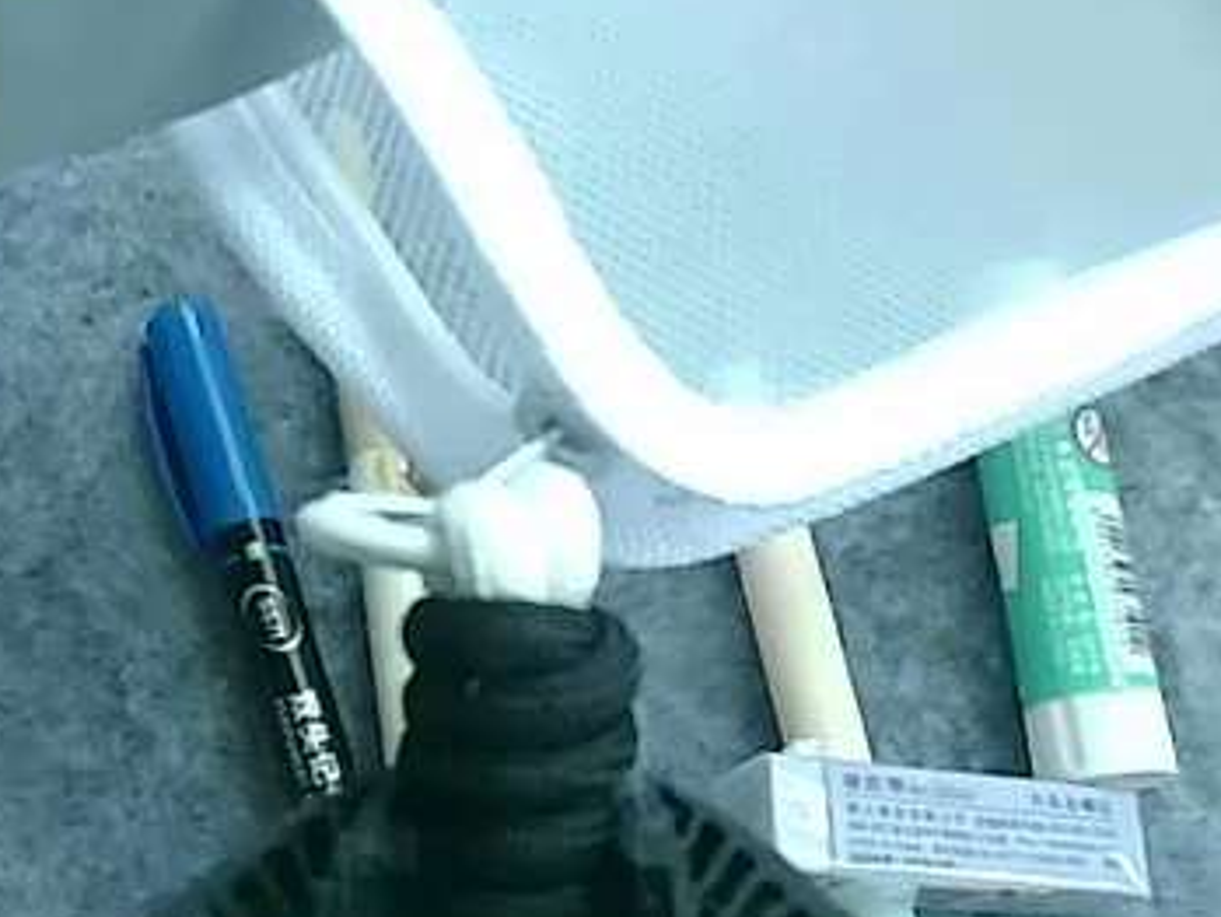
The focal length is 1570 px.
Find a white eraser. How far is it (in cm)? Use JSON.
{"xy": [949, 831], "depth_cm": 21.0}
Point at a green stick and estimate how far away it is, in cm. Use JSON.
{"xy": [1068, 589], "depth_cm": 22.9}
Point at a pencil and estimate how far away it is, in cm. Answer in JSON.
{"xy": [799, 645], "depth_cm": 23.1}
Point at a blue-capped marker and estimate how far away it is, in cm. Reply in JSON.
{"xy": [239, 554], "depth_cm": 23.5}
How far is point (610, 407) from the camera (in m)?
0.154
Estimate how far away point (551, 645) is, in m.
0.117
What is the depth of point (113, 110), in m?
0.148
